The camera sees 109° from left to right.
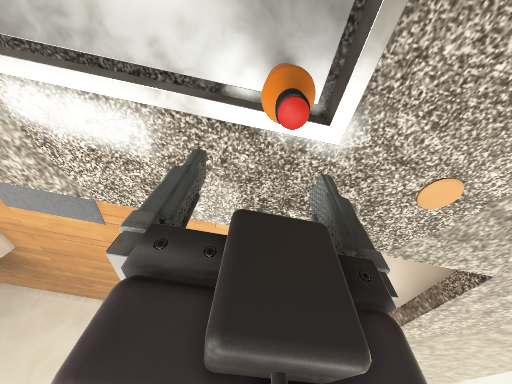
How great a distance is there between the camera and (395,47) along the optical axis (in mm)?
287

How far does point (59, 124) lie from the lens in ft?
1.352

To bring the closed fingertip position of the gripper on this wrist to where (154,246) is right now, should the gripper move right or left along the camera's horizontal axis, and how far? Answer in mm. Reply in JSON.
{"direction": "left", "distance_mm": 41}

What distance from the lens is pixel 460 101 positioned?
1.054 ft

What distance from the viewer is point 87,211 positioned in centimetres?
196.7

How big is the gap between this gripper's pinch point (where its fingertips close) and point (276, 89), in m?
0.087

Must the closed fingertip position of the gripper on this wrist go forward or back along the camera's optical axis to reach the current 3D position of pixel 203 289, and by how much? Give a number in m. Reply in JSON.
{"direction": "back", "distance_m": 0.101}

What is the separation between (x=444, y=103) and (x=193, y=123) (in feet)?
1.552

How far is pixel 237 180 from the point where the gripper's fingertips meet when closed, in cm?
30.7

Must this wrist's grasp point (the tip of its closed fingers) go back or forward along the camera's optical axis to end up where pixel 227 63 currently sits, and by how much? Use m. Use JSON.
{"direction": "forward", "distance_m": 0.148}

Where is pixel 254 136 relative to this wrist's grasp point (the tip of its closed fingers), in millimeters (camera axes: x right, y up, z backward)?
(-8, 105, -232)

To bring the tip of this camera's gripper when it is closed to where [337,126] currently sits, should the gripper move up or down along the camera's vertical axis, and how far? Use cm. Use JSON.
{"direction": "up", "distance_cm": 9.6}

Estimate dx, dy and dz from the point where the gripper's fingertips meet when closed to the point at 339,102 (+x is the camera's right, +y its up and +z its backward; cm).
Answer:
(12.7, 12.7, -12.9)

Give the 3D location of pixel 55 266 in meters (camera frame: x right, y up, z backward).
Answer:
(-3.076, -1.143, -2.790)

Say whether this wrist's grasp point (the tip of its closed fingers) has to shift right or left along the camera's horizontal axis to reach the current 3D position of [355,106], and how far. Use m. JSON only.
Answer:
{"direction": "right", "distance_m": 0.152}

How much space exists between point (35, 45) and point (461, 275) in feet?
4.424

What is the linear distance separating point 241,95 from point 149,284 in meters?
0.359

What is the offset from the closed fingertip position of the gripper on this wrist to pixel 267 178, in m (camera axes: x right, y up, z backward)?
(0.024, 0.019, -0.291)

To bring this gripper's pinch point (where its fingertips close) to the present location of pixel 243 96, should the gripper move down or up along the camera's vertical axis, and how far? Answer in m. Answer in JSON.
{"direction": "up", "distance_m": 0.168}

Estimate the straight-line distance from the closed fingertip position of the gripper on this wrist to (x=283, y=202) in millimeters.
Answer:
341
